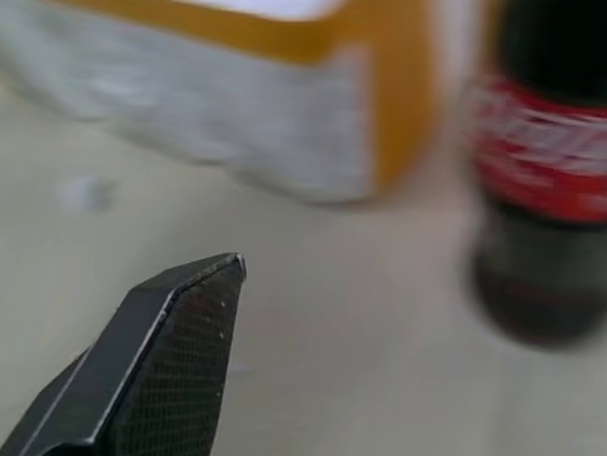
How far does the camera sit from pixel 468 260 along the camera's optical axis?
22.4 cm

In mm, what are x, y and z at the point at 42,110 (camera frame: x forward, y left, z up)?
(335, 143, 64)

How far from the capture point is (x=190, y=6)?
0.19m

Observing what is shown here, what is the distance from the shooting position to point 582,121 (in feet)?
0.42

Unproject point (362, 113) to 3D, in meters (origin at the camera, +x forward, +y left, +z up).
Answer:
(0.207, -0.021, 0.041)

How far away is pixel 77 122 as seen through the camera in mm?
322

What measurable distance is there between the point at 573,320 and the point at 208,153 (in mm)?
167

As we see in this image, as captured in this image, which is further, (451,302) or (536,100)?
(451,302)

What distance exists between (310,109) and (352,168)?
3.7 centimetres

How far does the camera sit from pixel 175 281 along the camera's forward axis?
82mm

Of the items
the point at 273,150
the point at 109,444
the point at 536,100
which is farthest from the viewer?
the point at 273,150

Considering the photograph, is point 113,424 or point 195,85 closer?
point 113,424

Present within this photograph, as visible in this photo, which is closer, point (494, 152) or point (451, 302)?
point (494, 152)

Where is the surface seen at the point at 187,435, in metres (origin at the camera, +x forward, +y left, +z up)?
(0.076, 0.015, -0.027)

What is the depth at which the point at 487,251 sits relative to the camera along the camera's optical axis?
0.19 meters

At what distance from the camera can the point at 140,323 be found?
7.1 cm

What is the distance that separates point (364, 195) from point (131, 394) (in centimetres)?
18.9

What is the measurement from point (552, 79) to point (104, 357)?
10.8 cm

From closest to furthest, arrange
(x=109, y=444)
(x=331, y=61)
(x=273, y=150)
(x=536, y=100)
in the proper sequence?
(x=109, y=444)
(x=536, y=100)
(x=331, y=61)
(x=273, y=150)

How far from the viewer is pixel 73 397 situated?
62 millimetres

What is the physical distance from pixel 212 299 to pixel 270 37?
0.11 m

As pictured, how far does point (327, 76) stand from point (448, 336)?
3.98 inches

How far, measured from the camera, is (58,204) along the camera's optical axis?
29.0cm
